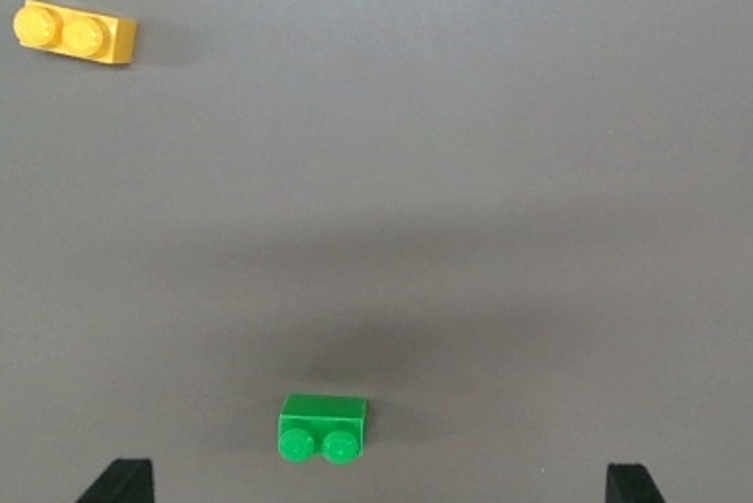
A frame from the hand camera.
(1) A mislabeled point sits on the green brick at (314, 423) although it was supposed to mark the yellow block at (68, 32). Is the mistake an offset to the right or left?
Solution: right
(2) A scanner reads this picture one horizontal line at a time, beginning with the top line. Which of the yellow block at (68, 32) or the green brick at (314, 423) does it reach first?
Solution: the yellow block
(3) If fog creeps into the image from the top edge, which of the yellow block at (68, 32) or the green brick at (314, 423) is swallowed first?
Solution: the yellow block
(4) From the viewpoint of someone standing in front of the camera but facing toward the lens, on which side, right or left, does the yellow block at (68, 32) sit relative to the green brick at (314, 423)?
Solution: right
